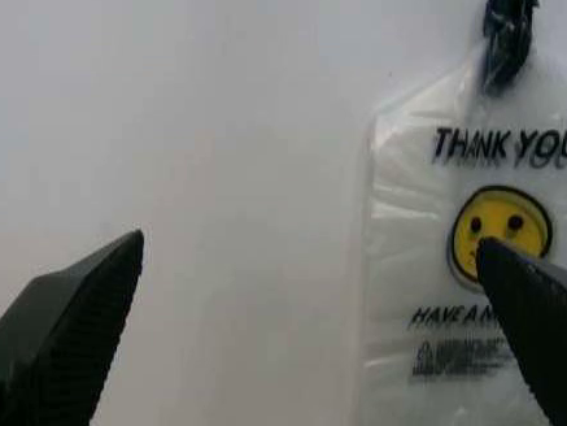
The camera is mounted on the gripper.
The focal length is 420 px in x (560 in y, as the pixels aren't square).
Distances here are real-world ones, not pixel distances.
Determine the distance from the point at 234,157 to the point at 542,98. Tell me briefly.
35.4 centimeters
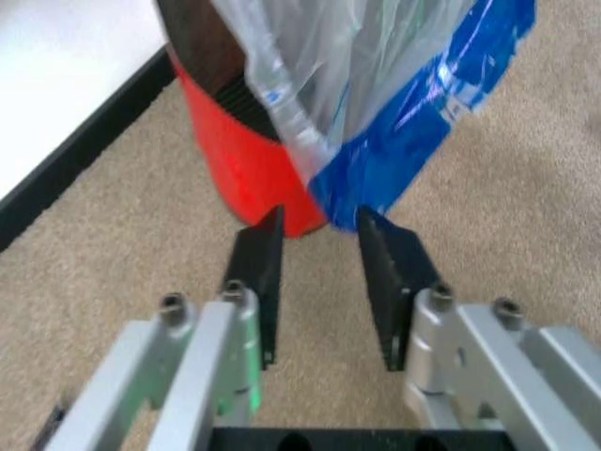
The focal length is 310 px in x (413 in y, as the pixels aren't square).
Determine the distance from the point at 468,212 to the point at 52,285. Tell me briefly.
61.1 centimeters
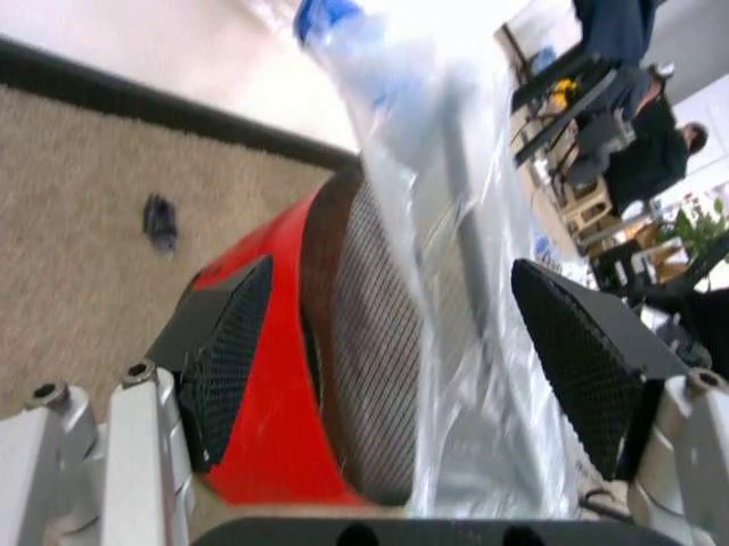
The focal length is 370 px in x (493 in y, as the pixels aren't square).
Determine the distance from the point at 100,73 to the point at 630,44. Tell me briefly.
116.2 centimeters
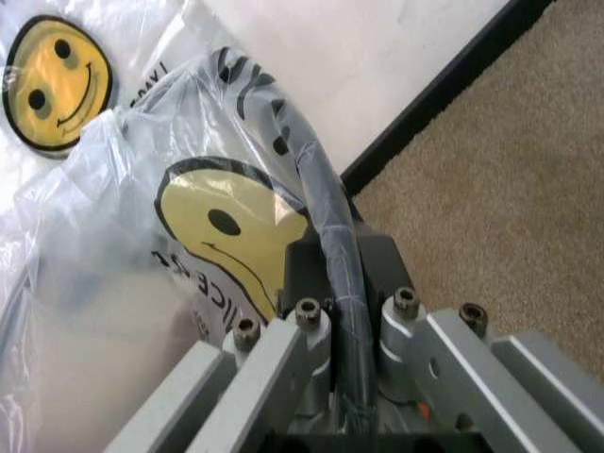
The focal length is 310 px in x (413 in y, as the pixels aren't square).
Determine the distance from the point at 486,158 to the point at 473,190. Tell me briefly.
4.0 centimeters
